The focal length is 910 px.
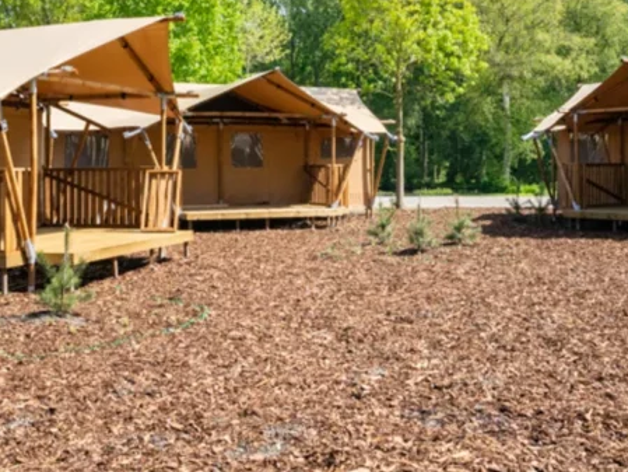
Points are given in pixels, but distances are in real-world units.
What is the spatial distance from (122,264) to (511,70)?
1081 inches

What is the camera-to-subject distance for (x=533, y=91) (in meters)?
37.8

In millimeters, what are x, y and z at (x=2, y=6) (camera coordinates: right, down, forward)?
(-12643, -9288, 35588)

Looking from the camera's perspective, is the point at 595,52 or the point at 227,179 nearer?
the point at 227,179

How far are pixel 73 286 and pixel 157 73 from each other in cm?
556

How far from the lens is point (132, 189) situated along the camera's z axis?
13.6 m

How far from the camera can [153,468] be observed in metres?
4.94

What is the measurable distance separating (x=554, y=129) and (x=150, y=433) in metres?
18.4

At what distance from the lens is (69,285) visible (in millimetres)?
8878

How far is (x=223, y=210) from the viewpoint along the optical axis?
62.9 feet

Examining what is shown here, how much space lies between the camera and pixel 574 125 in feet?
63.3

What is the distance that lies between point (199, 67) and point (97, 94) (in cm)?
1886

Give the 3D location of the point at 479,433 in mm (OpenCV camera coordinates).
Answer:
(972, 1158, 5512)

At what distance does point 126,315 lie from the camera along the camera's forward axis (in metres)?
9.07

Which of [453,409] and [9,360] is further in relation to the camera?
[9,360]

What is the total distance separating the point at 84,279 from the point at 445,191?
1215 inches

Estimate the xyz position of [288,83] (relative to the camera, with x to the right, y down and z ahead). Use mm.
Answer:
(-561, -3381, 19826)

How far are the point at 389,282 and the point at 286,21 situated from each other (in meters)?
38.0

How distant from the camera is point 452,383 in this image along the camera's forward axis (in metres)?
6.68

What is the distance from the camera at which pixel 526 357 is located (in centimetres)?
747

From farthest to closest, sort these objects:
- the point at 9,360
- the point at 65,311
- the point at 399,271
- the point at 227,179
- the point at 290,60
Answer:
the point at 290,60
the point at 227,179
the point at 399,271
the point at 65,311
the point at 9,360

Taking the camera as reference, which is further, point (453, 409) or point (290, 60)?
point (290, 60)

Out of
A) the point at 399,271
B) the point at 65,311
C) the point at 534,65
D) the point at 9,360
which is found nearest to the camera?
the point at 9,360
